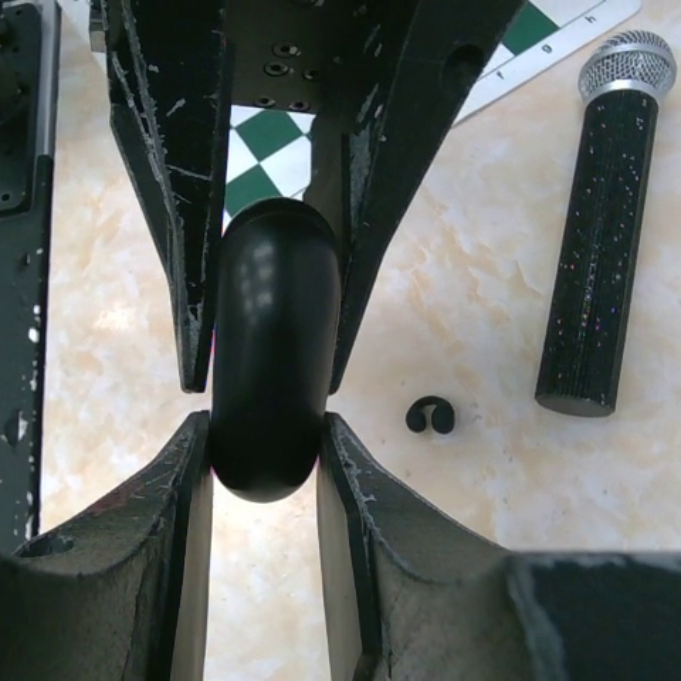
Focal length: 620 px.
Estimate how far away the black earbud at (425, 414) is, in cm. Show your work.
True size ≈ 2.6 cm
Opposite edges: (406, 414), (454, 414)
Apparent size = 454 − 406 = 48 px
Distance = focal length × true size ÷ apparent size = 620 × 2.6 ÷ 48 = 33.6 cm
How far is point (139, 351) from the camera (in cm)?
39.4
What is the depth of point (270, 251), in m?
0.111
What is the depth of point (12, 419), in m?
0.392
